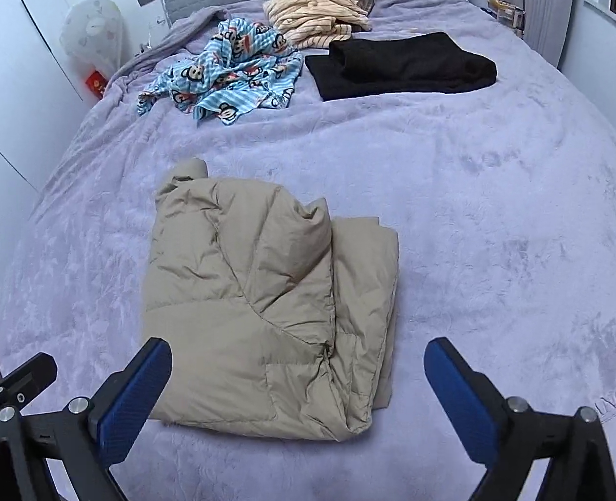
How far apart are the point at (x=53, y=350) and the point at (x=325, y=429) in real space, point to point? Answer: Close to 51.4 cm.
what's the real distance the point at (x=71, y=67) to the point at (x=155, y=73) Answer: About 124.4 cm, straight-line.
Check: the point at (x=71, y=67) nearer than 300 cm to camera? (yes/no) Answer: Yes.
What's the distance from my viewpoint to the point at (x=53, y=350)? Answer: Approximately 39.3 cm.
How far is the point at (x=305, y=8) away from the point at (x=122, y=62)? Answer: My estimate is 162.5 cm.
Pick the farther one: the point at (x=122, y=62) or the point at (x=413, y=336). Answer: The point at (x=122, y=62), by depth.
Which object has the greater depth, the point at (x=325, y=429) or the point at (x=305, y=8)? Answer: The point at (x=305, y=8).
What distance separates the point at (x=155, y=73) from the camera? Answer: It's about 92.7 cm away.
